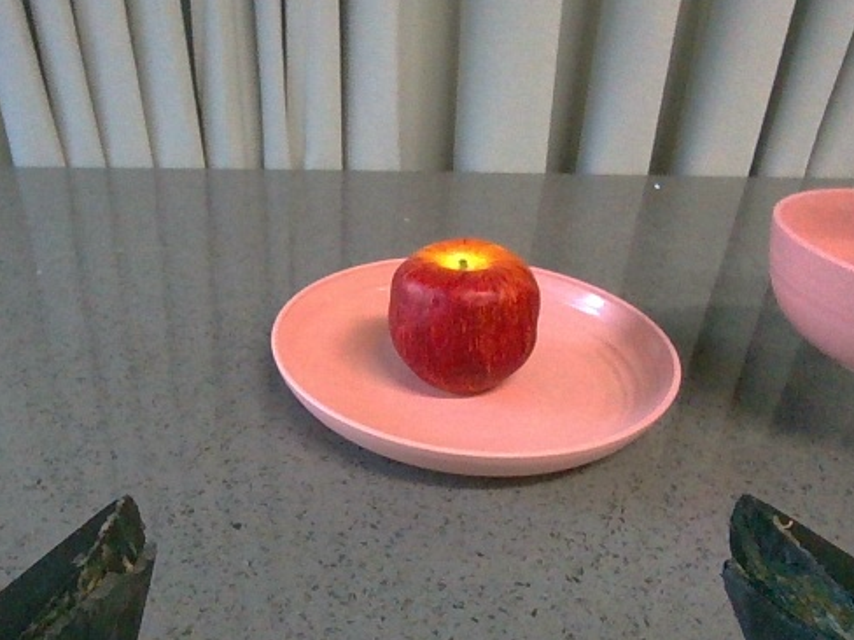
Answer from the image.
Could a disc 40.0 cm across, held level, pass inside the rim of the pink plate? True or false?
false

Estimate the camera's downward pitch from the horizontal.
about 26 degrees

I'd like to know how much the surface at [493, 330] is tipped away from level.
about 87 degrees

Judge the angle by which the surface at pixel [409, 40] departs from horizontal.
about 87 degrees

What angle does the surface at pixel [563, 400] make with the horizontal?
about 2 degrees

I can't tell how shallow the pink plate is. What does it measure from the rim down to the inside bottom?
about 2.4 cm

